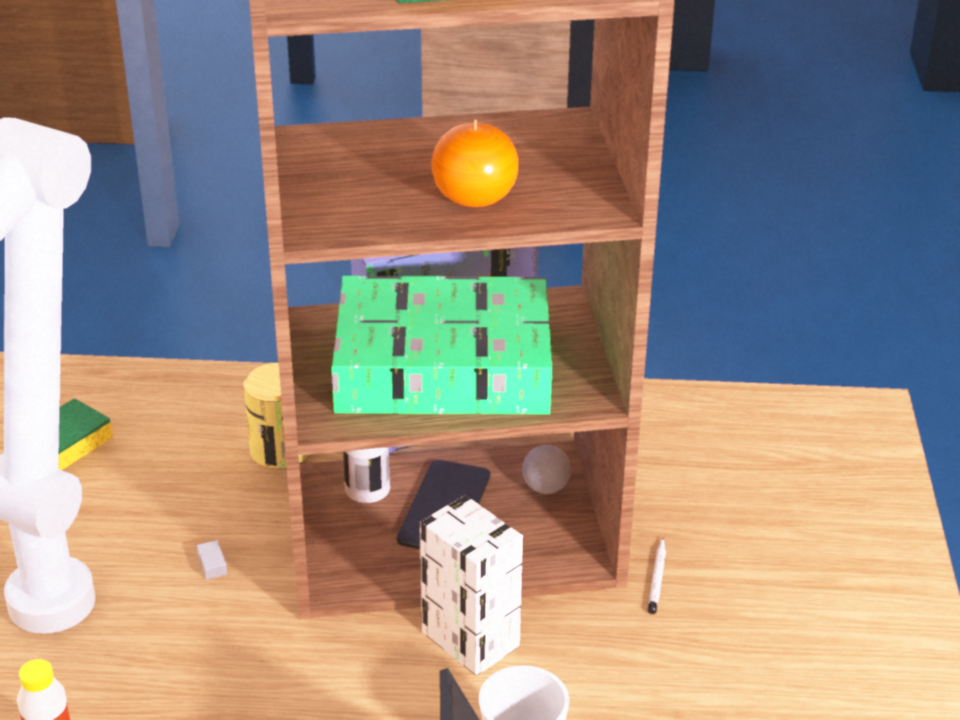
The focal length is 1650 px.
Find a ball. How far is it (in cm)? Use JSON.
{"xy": [546, 469], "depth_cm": 189.6}
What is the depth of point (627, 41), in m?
1.55
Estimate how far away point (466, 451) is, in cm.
199.6
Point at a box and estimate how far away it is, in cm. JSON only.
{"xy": [442, 345], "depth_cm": 168.2}
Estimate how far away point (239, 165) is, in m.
4.07
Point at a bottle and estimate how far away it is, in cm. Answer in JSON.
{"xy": [41, 693], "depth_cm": 156.1}
